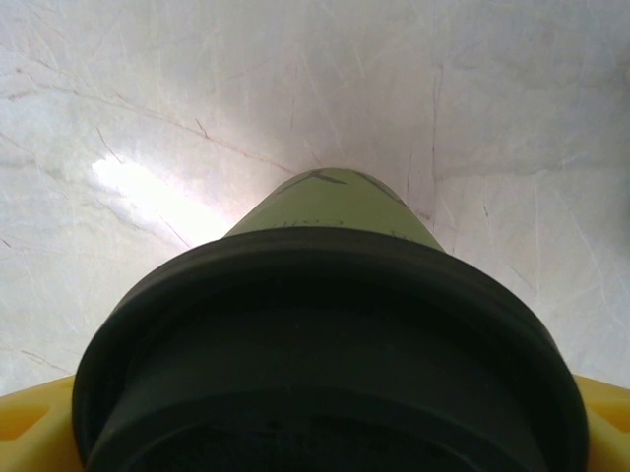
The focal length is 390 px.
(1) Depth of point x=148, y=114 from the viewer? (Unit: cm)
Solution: About 15.2cm.
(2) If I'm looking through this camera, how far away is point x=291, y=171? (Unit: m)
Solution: That's 0.157m.
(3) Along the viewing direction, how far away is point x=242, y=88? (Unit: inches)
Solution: The depth is 5.7in.
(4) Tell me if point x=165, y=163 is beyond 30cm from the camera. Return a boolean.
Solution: false
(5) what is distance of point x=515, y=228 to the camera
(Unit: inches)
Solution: Around 6.3in.
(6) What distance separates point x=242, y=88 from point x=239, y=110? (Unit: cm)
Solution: About 0.8cm, straight-line.
